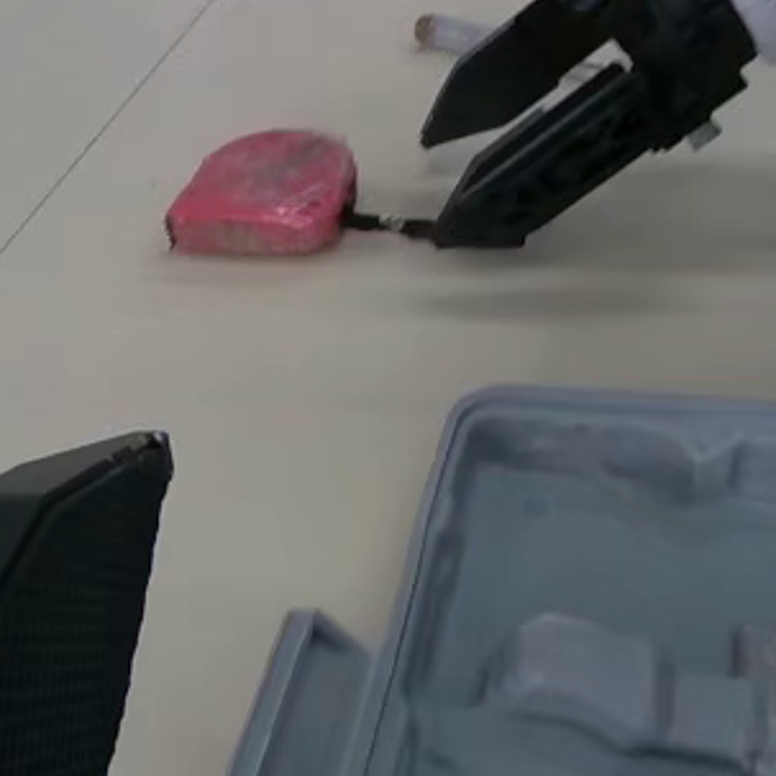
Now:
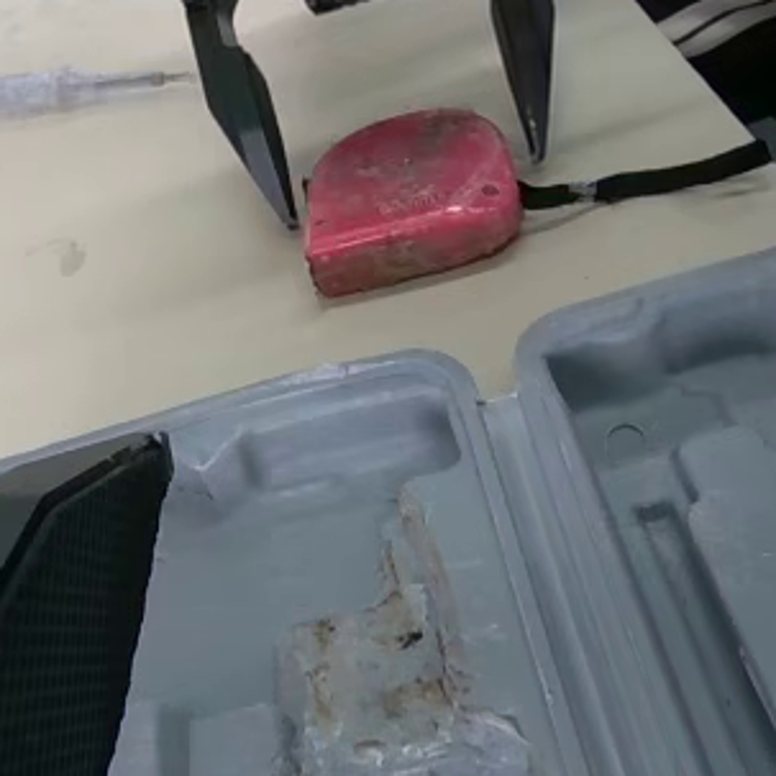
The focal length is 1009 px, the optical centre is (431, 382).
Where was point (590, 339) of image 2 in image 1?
out of view
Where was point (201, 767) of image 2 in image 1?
[684, 712]
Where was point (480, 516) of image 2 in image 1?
out of view
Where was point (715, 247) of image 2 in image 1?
out of view
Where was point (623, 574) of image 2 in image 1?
out of view
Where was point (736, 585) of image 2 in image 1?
out of view
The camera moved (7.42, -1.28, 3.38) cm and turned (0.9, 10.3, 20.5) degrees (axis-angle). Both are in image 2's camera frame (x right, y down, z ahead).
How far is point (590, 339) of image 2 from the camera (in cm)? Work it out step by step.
Match in image 1: out of view, so can't triangulate
Estimated depth: about 21.3 cm
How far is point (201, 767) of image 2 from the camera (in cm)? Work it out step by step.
Match in image 1: (684, 712)
Lens distortion: small
Without the rotation = (684, 712) rotated by (-0.9, -10.3, -20.5) degrees = (600, 642)
Shift in x = 600 - 201 = 399 px
Pixels from centre = 600 - 431 = 169 px
Depth = (focal length * move right - pixels from centre * move ahead) / shift = (1009 * 7.42 - 169 * 3.38) / 399 = (7486.78 - 571.22) / 399 = 6915.56 / 399 = 17.3 cm
